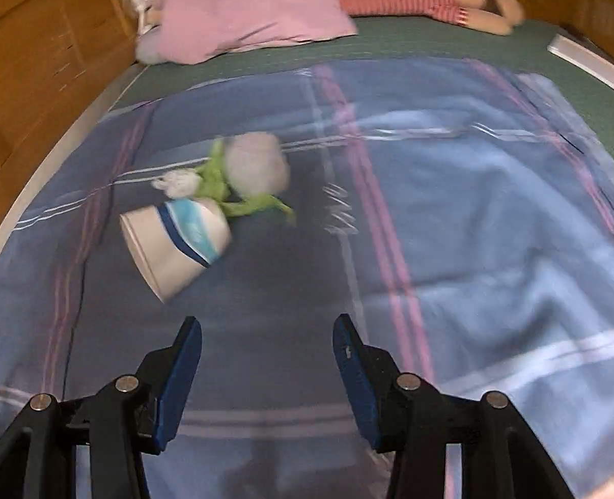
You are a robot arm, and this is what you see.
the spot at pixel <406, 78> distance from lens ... 46cm.
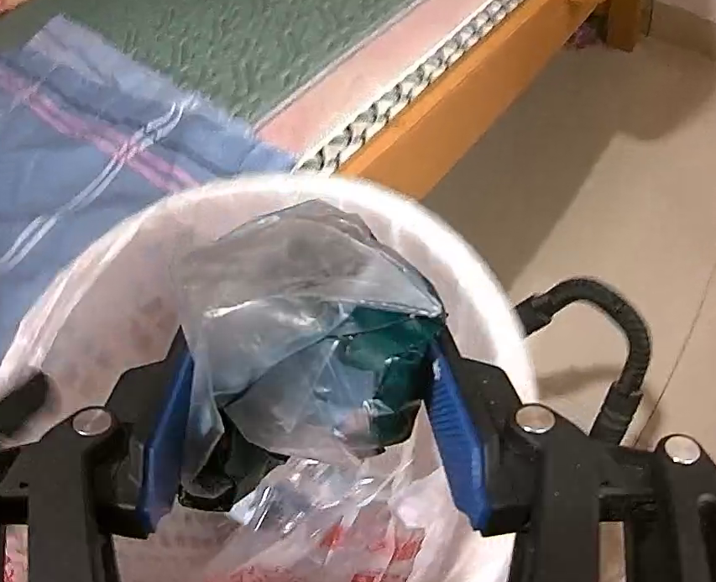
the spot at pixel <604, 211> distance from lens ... 73cm.
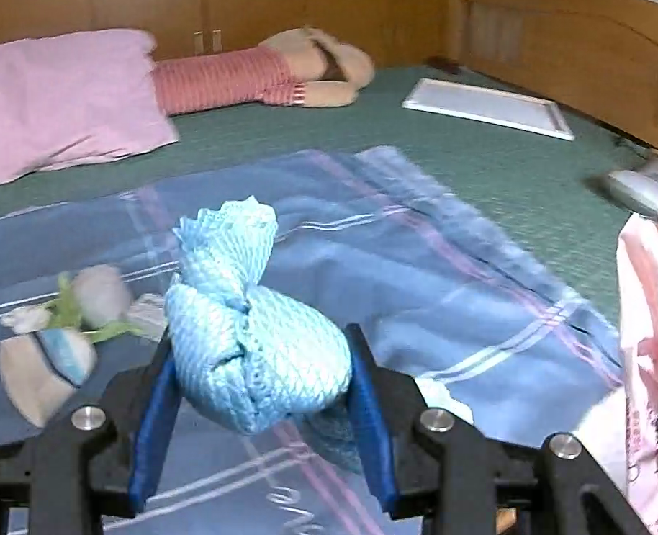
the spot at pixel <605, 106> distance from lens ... 119cm.
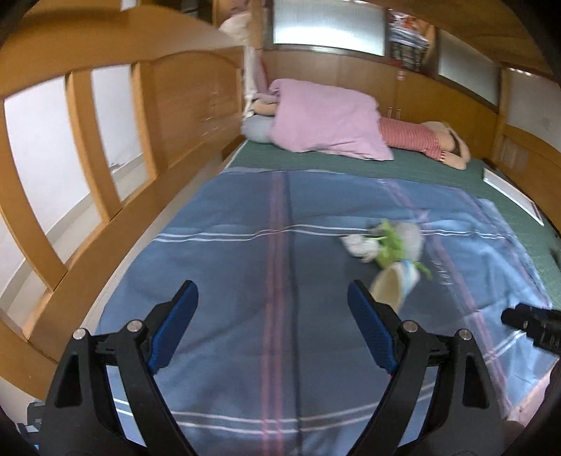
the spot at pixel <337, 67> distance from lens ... 99cm.
